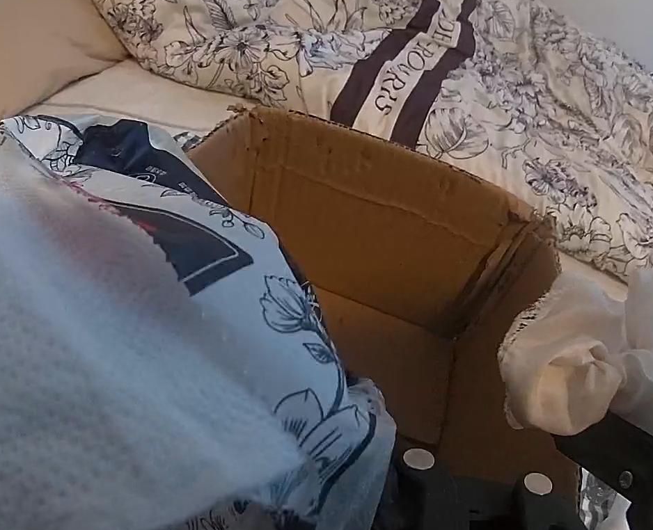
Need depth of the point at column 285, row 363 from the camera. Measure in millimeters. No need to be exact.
approx. 74 mm

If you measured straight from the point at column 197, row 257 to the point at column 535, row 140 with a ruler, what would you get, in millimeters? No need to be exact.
approx. 629 mm

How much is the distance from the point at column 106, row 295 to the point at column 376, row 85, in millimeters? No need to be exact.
approx. 550 mm

